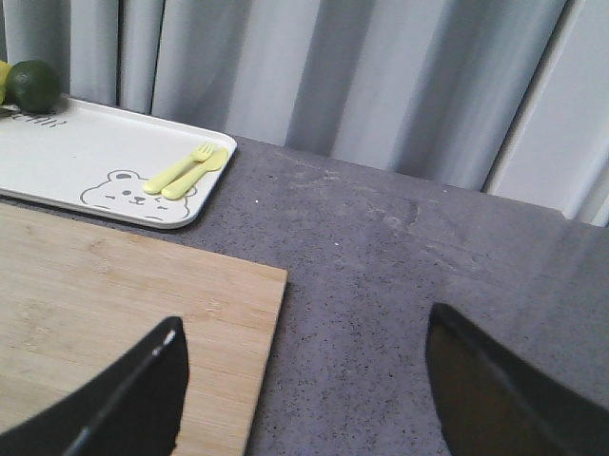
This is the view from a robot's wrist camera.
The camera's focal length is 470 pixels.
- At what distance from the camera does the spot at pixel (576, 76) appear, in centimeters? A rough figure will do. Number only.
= 63
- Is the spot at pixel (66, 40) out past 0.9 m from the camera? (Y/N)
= N.
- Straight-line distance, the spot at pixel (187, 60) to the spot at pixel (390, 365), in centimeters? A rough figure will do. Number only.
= 55
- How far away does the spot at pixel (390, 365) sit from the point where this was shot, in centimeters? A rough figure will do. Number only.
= 39
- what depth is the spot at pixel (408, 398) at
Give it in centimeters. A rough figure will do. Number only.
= 36
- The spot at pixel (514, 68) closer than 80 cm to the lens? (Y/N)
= Y.
